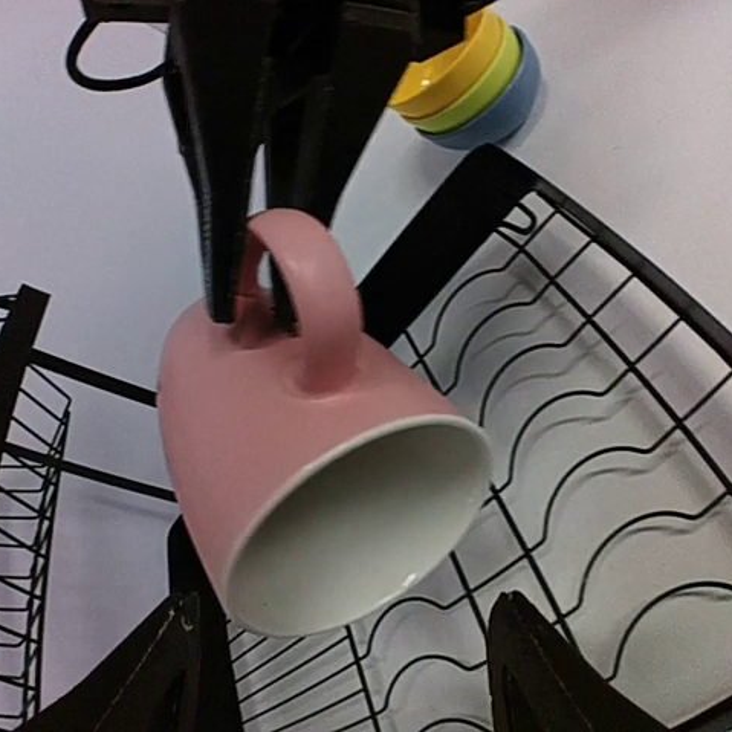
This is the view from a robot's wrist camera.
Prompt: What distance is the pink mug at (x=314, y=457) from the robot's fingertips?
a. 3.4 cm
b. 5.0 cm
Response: a.

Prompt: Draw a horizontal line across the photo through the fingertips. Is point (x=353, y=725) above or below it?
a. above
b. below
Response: b.

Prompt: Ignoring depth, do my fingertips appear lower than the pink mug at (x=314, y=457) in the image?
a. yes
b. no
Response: a.

